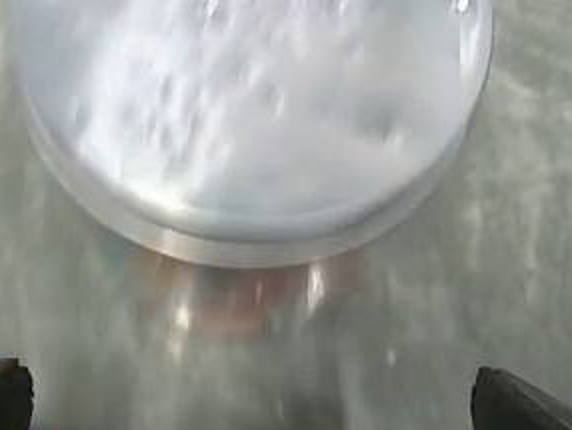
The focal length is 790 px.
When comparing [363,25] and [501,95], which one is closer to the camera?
[363,25]

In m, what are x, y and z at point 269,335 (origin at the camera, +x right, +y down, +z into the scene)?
(-0.005, 0.035, 0.223)

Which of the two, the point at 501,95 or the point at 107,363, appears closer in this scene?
the point at 107,363

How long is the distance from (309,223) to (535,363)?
130mm

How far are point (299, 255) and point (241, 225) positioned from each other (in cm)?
1.5

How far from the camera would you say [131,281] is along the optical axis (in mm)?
224

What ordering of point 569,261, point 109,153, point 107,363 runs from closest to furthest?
point 109,153
point 107,363
point 569,261

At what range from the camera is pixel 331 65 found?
13.4 cm

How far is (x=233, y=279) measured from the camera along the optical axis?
227mm

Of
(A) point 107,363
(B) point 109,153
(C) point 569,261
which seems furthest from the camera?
(C) point 569,261

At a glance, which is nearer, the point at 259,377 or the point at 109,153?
the point at 109,153

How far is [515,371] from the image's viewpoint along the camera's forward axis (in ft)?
0.74

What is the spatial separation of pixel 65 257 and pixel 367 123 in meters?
0.12

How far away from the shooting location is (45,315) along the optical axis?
21.9cm

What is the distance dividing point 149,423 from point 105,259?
0.160ft

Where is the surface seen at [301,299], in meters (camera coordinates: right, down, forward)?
(0.004, 0.025, 0.227)

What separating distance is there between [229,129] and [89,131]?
0.02m

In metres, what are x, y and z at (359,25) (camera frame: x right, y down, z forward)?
(0.012, -0.032, 0.137)

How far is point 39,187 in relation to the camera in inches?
9.08

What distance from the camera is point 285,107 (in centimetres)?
13.1

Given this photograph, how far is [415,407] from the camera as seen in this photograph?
22.0cm

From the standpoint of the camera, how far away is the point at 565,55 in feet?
0.86

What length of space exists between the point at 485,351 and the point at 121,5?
0.15 m
